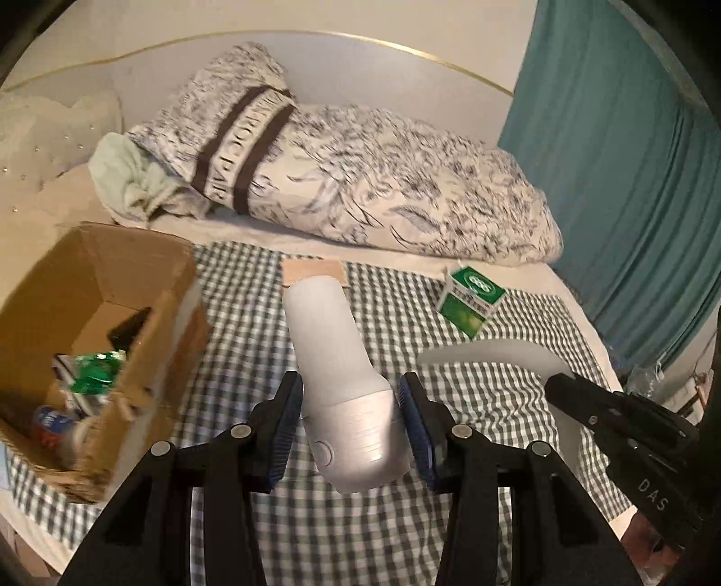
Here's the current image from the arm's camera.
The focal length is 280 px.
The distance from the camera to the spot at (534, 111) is 900 millimetres.
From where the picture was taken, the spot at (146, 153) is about 445 millimetres away.
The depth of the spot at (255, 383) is 312 millimetres.
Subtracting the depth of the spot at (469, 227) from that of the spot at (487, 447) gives -515 millimetres.
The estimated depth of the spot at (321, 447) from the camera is 100 millimetres.
